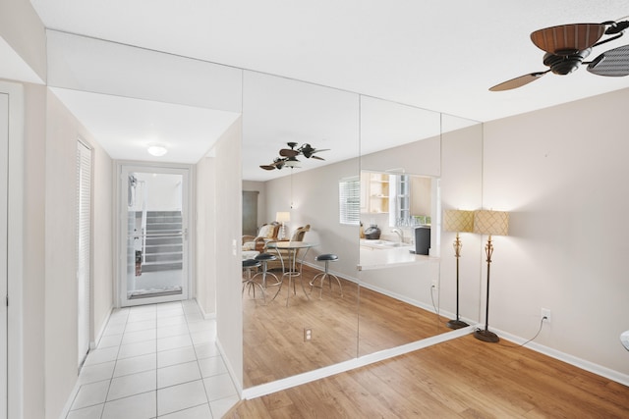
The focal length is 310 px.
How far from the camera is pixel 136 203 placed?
445 cm

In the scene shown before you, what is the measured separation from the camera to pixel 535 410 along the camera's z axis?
2219 millimetres

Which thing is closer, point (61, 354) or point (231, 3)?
point (231, 3)

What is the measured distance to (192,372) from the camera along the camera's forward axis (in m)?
2.73

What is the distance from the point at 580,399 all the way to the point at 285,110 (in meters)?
3.25

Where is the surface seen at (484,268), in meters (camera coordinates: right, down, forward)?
(2.00, 0.70, 3.62)

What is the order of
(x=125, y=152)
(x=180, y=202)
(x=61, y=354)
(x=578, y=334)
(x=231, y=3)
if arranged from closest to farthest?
(x=231, y=3)
(x=61, y=354)
(x=578, y=334)
(x=125, y=152)
(x=180, y=202)

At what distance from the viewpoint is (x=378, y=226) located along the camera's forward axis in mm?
3146

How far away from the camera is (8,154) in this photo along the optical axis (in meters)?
1.62

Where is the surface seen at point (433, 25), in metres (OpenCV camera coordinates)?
(0.69, -1.07, 1.76)

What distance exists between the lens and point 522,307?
3.27 metres

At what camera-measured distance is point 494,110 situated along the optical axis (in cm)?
321

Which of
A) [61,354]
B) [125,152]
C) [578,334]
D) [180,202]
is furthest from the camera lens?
[180,202]

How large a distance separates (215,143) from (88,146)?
3.79 ft

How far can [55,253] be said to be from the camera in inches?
76.2

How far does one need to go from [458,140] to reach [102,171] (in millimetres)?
4115

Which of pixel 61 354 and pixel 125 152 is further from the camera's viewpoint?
pixel 125 152

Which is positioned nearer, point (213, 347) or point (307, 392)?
point (307, 392)

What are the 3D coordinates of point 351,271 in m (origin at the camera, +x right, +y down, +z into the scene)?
(0.35, 0.58, 2.88)

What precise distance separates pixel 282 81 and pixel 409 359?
279cm

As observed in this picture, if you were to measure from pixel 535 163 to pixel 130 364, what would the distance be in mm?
4446

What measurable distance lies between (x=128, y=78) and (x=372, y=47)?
1.62 meters

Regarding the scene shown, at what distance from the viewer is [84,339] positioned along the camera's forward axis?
2.92 meters
